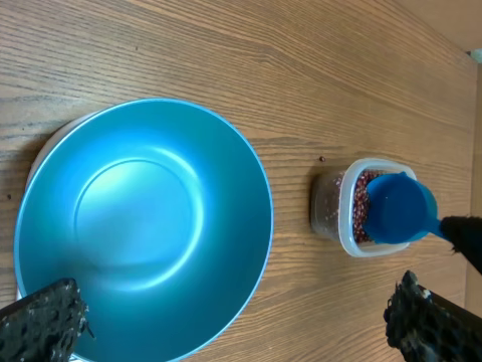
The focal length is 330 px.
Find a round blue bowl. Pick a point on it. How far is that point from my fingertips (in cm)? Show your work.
Where the fingertips would meet: pixel (239, 297), depth ≈ 9.5 cm
Round blue bowl: pixel (145, 219), depth ≈ 26.3 cm
Forward = object depth − fingertip depth = 26.3 − 9.5 = 16.8 cm
Right of the fingertips ≈ -7.8 cm
Down from the fingertips ≈ -0.3 cm
Distance = √(forward² + right² + down²) = √(16.8² + (-7.8)² + (-0.3)²) = 18.5 cm
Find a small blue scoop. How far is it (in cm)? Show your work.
Location: (401, 216)
Edges: (394, 174), (404, 241)
Size in pixels = √((404 − 394)² + (241 − 174)²) = 68 px
True size ≈ 8.4 cm
Distance from the camera = focal length × true size / size in pixels = 330 × 8.4 / 68 = 40.8 cm
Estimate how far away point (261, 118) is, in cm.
37.8
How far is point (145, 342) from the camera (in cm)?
21.8
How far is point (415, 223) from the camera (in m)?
0.37
